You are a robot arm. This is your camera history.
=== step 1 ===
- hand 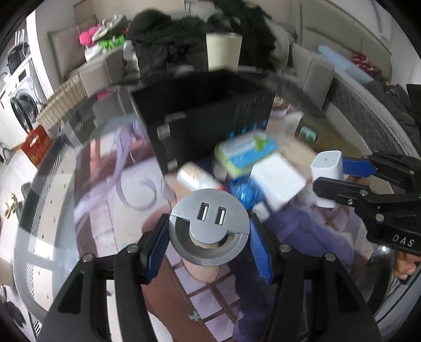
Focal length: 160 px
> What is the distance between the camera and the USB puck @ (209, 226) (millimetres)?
105 mm
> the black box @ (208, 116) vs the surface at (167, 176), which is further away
the surface at (167, 176)
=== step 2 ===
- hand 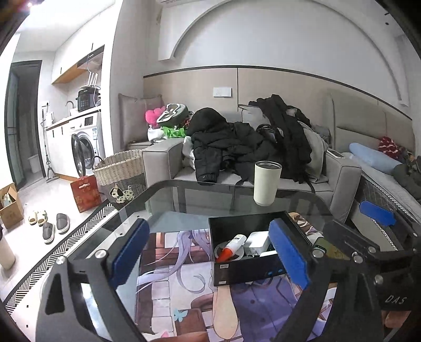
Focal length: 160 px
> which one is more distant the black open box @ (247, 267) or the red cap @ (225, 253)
the red cap
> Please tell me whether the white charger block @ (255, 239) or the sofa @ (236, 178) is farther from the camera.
the sofa
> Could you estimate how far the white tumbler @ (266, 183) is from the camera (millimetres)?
450 mm
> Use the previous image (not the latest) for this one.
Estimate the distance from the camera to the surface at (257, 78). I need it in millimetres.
418 mm
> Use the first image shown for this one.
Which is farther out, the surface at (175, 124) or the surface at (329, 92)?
the surface at (329, 92)
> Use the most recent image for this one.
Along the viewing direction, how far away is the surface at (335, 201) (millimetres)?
742 mm
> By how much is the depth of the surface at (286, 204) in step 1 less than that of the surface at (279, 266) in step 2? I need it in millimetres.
61 mm
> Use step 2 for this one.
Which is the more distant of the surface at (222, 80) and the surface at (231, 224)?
the surface at (222, 80)
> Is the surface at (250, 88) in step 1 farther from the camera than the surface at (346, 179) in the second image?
no
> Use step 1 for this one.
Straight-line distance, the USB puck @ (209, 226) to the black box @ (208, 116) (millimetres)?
111 mm
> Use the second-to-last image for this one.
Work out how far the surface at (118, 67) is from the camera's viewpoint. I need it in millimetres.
618 mm
